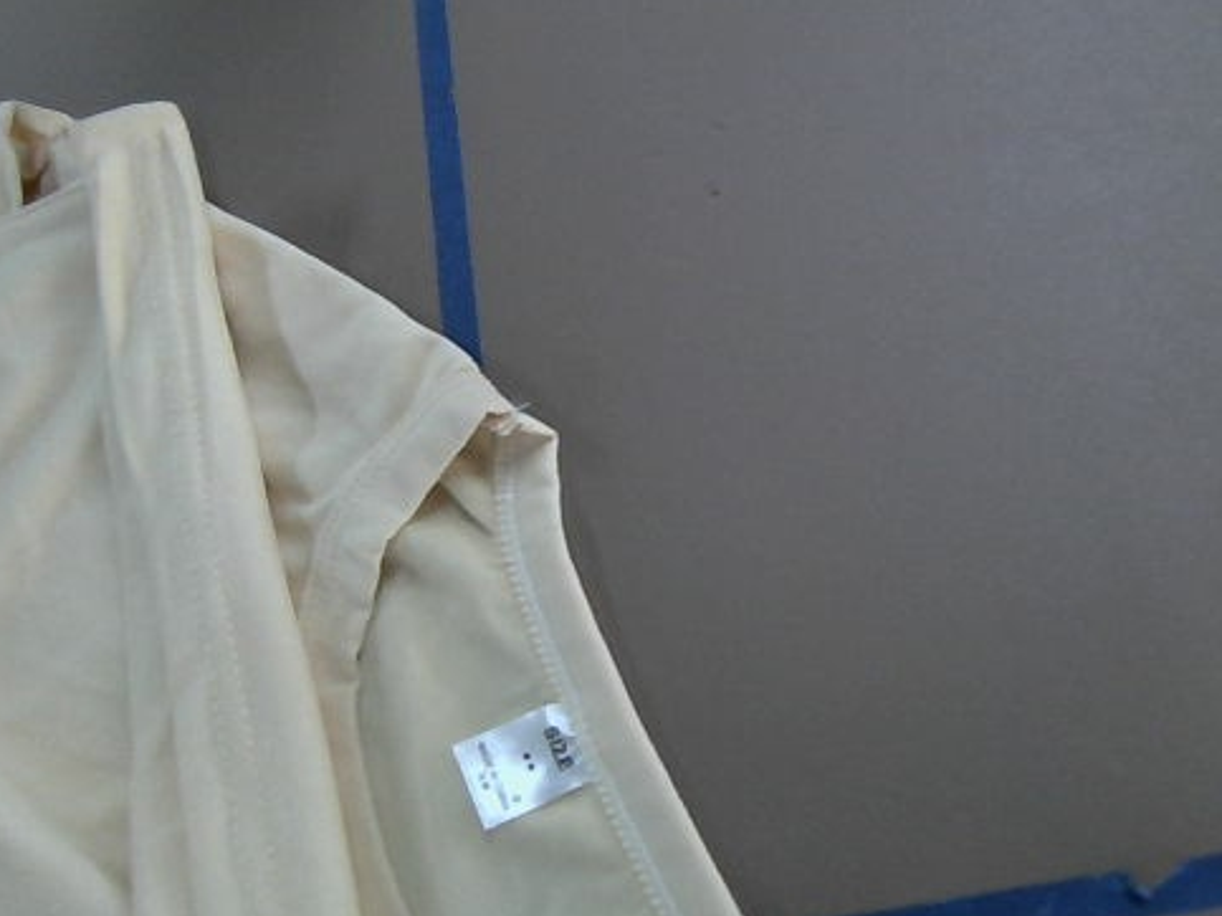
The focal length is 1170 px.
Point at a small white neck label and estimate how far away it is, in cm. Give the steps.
Pixel: (527, 762)
Edges: (468, 788), (575, 742)
Size in the image = √((575 - 468)² + (788 - 742)²) = 116 px
Real size ≈ 2.7 cm
Distance from the camera = focal length × real size / size in the image = 1170 × 2.7 / 116 = 27.2 cm
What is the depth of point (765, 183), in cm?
30.9
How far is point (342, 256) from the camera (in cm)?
33.2
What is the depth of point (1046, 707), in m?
0.25
